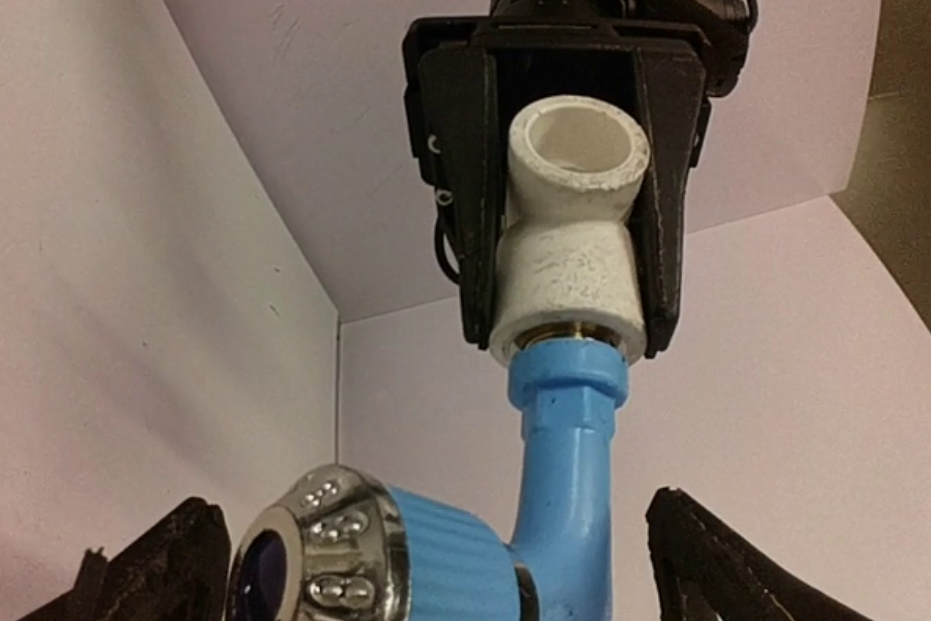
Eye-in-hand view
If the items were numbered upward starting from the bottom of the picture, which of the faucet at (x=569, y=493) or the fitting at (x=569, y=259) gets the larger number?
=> the fitting
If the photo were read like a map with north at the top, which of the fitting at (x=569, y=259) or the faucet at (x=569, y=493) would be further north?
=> the fitting
